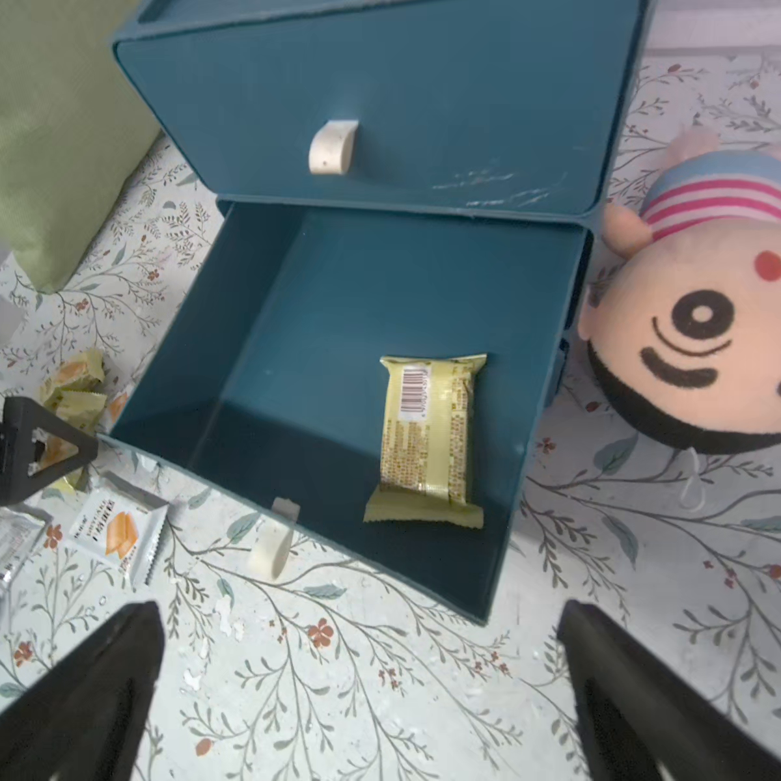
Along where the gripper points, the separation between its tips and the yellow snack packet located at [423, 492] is 0.100 meters.
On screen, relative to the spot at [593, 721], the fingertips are higher.
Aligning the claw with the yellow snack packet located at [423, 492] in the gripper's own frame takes 0.029 meters to the right and 0.047 meters down.
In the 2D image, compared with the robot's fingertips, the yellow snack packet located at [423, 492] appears higher.
